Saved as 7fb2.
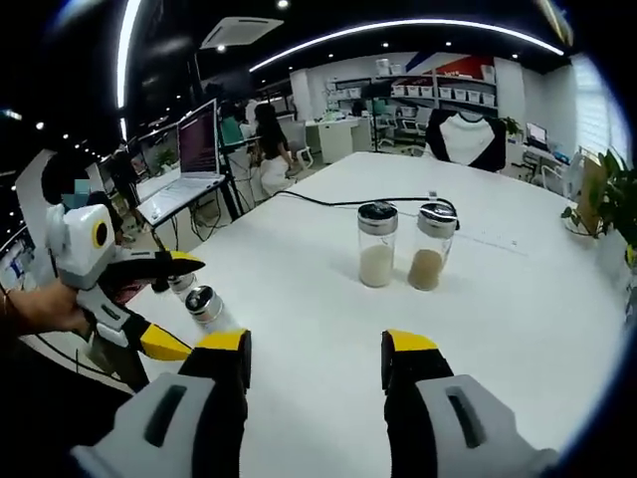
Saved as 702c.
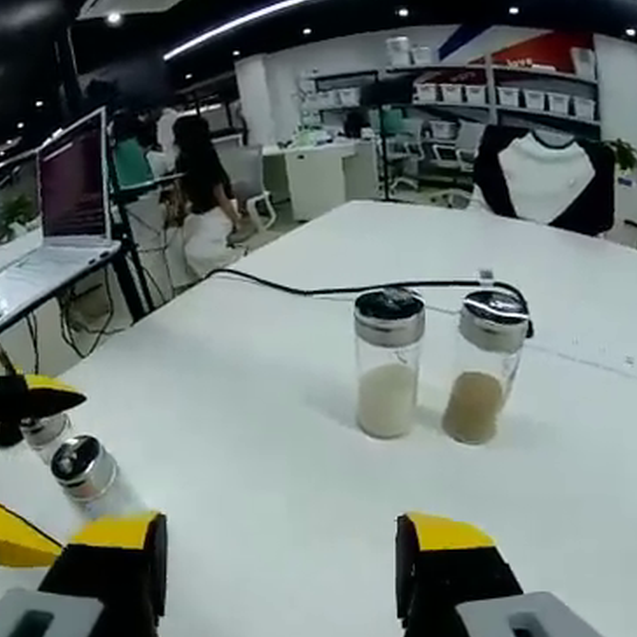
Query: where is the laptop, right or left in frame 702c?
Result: Left.
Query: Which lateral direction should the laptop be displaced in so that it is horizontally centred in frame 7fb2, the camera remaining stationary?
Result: Right.
